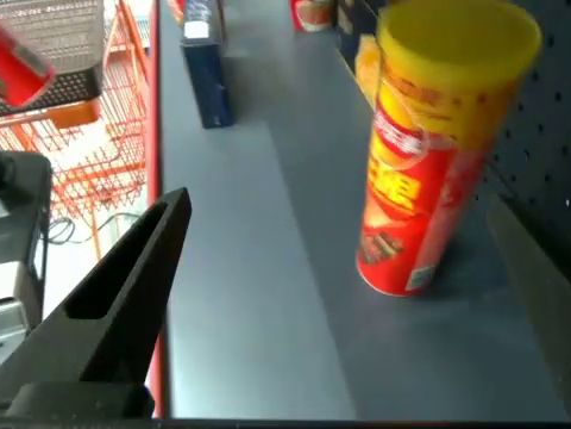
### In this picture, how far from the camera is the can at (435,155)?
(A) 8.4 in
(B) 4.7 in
A

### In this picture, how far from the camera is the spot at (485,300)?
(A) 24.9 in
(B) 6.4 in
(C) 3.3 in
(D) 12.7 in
D

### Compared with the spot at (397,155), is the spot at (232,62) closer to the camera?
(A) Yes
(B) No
B

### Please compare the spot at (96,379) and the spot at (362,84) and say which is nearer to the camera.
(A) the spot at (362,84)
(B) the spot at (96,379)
B

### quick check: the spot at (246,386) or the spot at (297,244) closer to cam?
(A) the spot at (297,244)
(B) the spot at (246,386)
B

